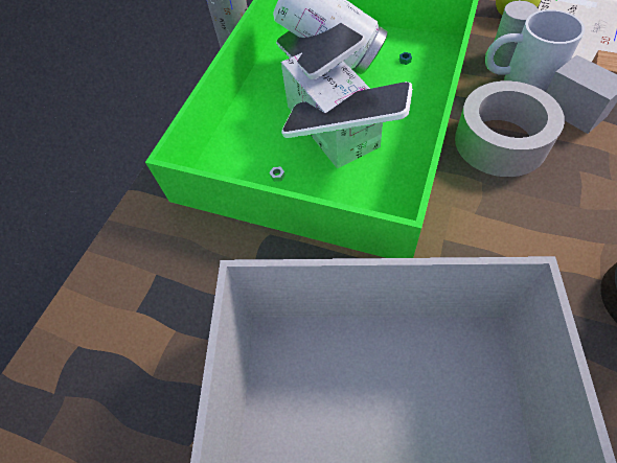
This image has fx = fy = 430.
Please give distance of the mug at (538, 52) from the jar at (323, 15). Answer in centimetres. 26.4 cm
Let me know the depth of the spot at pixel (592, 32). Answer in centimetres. 61.8 cm
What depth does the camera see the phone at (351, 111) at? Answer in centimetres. 47.0 cm
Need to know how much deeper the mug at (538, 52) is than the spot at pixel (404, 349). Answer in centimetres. 10.6 cm
